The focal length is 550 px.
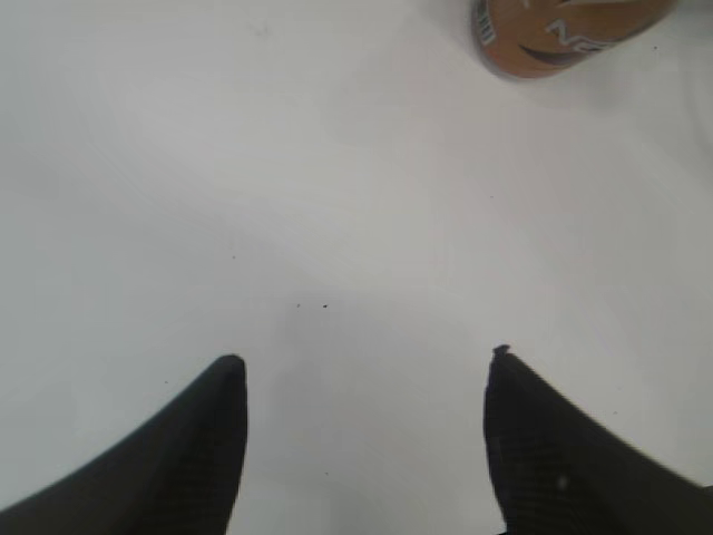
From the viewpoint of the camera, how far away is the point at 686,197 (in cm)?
29.3

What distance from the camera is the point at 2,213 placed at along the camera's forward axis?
0.236 m

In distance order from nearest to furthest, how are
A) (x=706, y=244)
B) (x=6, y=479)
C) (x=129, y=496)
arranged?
(x=129, y=496), (x=6, y=479), (x=706, y=244)

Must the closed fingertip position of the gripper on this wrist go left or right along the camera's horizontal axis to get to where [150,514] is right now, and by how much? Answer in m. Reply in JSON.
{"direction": "left", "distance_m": 0.028}

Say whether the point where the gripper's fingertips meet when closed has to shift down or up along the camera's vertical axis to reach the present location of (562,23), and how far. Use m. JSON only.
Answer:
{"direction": "up", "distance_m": 0.112}

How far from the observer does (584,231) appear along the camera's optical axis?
0.934 ft

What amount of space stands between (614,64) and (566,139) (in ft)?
0.150

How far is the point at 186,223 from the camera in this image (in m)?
0.249

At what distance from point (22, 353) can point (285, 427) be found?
0.121m

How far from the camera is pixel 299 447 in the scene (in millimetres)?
267

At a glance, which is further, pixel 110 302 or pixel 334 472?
pixel 334 472

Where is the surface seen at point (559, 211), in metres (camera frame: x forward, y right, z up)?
(0.281, 0.104, 0.020)

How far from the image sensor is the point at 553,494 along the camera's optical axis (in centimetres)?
8.5

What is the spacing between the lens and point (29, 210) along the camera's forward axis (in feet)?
0.780

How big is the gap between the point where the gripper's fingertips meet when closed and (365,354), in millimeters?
150

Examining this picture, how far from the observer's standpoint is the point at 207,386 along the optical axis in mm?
101

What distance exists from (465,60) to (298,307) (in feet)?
0.471

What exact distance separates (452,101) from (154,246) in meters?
0.156

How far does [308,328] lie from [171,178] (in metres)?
0.093

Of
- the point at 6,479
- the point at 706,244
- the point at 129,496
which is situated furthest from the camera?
the point at 706,244

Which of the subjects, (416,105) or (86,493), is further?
(416,105)

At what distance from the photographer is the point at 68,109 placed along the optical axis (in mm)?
237

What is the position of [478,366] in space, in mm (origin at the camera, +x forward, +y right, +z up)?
(280, 62, -59)

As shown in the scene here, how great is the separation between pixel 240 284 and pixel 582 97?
0.193 metres

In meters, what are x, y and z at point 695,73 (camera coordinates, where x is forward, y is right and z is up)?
(0.289, 0.177, 0.092)

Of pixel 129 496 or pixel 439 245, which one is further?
pixel 439 245

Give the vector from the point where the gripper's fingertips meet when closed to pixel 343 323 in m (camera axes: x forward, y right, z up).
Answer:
(0.145, -0.008, -0.004)
